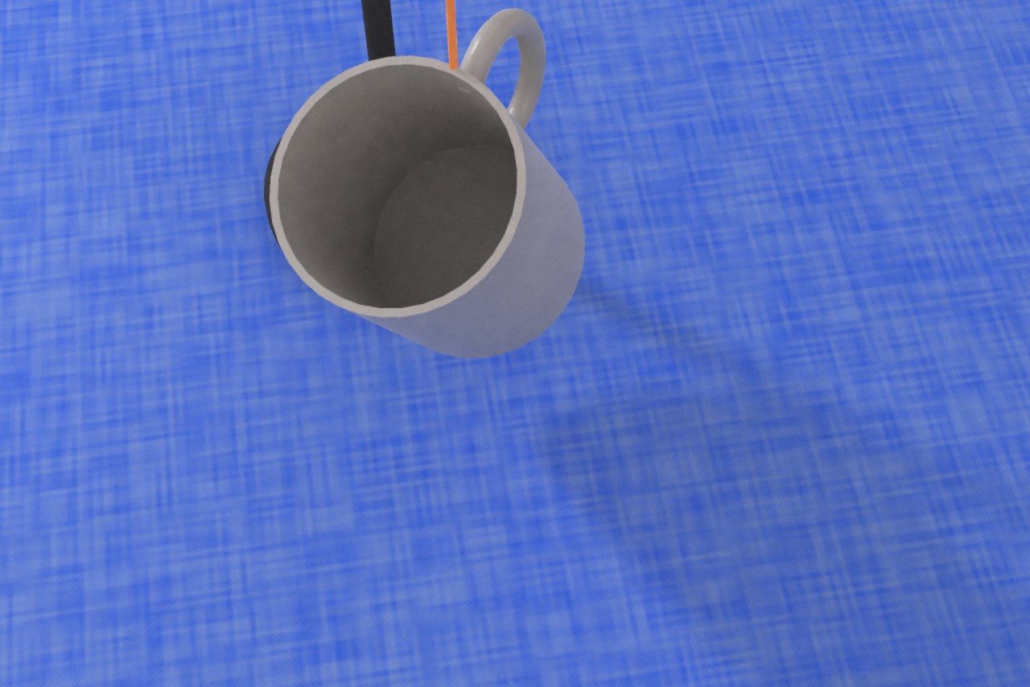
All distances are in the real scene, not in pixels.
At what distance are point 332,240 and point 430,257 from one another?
5.7 centimetres

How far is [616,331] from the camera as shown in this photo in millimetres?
674

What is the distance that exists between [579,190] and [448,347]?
15.9 cm

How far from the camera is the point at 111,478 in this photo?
63.7 cm

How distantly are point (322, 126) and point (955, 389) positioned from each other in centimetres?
29.9

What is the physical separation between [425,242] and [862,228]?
0.697ft

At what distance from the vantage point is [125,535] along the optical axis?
624mm

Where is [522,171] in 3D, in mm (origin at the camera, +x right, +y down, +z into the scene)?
(3, -57, 505)

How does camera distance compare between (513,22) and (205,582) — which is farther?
(205,582)

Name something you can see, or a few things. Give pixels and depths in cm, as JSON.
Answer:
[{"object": "mug", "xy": [431, 199], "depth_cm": 62.4}]

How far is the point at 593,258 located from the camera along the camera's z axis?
69.5 centimetres

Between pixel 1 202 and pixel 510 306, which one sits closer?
pixel 510 306

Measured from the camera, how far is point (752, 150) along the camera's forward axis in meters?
0.727

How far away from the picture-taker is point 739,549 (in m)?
0.620

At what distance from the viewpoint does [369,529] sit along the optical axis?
2.049 ft

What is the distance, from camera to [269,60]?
2.485ft

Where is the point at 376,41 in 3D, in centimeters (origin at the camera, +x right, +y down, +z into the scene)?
(-5.6, -12.2, 61.7)

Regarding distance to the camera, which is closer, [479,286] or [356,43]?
[479,286]
